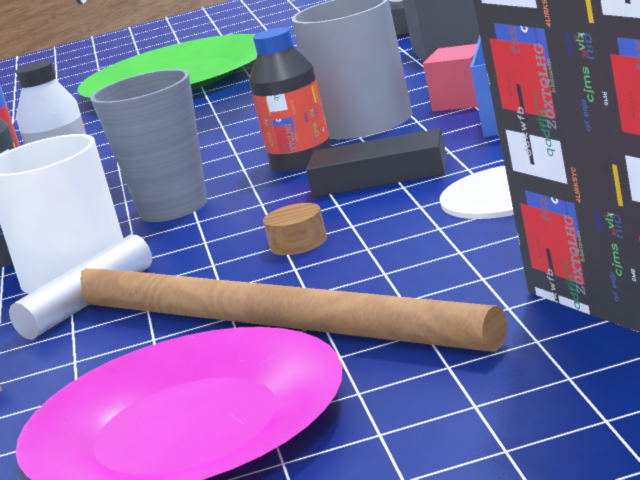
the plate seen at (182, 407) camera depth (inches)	31.0
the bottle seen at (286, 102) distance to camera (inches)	44.6
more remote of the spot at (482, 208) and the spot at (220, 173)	spot at (220, 173)
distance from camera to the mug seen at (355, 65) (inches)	46.3
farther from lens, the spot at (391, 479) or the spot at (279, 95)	spot at (279, 95)
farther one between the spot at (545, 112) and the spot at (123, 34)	spot at (123, 34)
